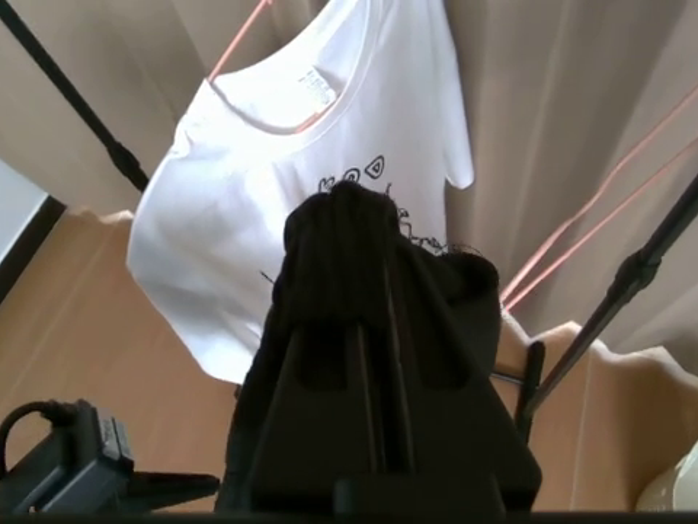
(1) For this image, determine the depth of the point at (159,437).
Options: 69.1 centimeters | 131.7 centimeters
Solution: 131.7 centimeters
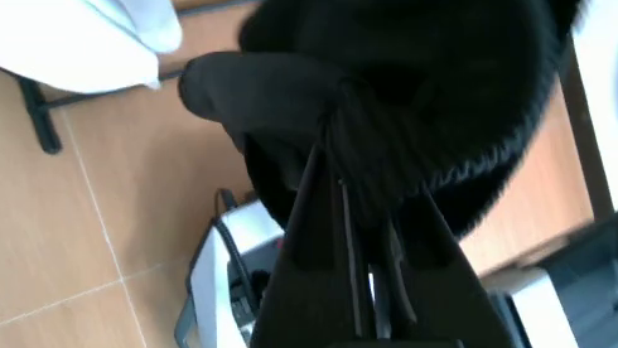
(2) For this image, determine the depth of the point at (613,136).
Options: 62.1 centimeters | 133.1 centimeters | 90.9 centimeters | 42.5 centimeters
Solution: 133.1 centimeters
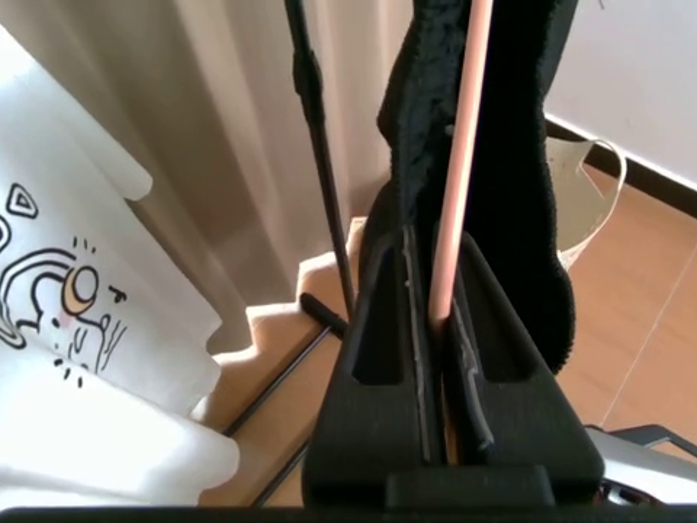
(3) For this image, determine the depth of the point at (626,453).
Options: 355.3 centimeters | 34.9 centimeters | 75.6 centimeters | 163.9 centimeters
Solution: 75.6 centimeters
